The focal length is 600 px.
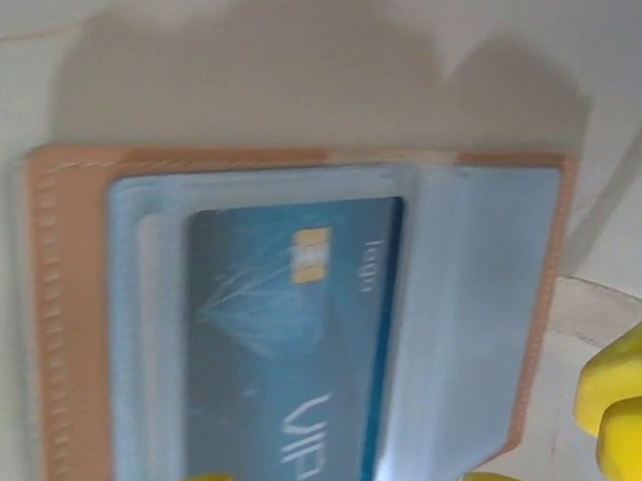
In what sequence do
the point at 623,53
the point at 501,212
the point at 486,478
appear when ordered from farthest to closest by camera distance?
the point at 623,53, the point at 501,212, the point at 486,478

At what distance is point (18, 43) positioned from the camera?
0.09 metres

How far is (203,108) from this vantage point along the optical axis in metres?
0.11

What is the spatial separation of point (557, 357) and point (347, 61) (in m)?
0.15

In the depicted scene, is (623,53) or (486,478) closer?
(486,478)

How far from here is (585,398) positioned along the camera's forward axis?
127 mm

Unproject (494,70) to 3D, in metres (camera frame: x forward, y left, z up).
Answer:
(0.158, -0.046, 0.045)

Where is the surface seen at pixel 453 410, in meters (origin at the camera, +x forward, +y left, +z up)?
(0.173, -0.039, -0.051)

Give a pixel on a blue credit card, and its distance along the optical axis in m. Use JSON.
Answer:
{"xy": [292, 359], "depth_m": 0.124}

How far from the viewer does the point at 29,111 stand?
0.09 m

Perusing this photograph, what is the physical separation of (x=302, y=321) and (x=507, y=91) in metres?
0.09

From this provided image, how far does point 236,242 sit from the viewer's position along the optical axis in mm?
109

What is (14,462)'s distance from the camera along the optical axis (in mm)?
101

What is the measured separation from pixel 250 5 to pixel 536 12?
0.09 m

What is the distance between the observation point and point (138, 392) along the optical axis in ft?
0.34

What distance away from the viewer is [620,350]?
12.8 cm

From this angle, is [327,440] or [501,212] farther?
[501,212]

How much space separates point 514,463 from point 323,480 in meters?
0.12
